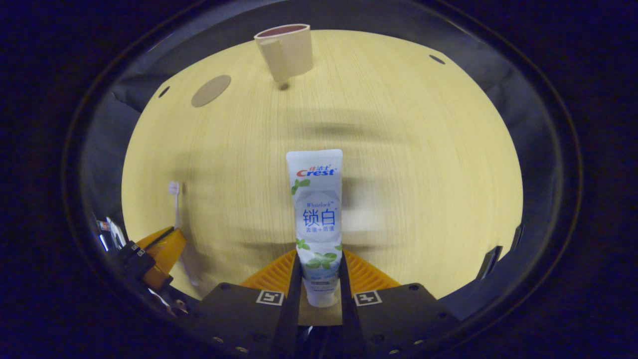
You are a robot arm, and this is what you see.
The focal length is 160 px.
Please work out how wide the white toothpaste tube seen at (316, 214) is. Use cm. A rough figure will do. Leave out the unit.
3

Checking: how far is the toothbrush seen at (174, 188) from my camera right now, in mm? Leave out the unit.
156

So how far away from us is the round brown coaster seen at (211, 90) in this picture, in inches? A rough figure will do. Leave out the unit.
7

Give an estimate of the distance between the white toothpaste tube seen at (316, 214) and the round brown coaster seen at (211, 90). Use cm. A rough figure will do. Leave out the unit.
29

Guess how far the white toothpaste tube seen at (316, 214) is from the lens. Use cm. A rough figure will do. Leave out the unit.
11

